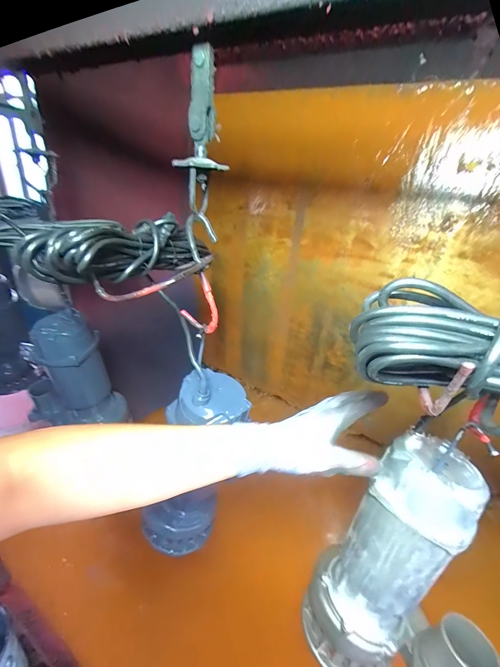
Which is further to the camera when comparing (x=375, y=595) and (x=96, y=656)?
(x=96, y=656)

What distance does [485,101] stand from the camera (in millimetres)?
788

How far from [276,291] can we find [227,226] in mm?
341

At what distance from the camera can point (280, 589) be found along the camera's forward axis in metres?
1.06

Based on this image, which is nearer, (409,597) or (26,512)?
(26,512)

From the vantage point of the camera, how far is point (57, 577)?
97.2 cm

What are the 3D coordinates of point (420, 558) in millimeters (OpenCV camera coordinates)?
(221, 292, 394)

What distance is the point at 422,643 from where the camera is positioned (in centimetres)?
45.5

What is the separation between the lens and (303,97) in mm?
1034

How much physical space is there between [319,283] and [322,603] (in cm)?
93.3

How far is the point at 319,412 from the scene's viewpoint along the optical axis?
38.6cm

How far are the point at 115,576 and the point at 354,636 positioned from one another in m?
0.92

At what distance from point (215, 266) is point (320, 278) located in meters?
0.48

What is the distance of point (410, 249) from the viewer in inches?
38.36

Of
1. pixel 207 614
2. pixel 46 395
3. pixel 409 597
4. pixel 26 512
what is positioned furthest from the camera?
pixel 207 614

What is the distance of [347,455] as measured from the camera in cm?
34.9

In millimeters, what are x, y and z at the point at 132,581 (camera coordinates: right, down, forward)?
(-404, 852, 1042)

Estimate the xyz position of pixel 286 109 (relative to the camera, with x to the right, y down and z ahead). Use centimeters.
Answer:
(12.6, -77.2, 104.9)

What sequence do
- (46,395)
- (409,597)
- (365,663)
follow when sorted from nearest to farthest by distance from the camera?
(409,597)
(365,663)
(46,395)

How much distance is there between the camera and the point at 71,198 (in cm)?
103.5

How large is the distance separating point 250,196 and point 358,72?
1.822ft

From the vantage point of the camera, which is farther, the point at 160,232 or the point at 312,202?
the point at 312,202

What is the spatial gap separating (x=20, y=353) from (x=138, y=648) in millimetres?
1016
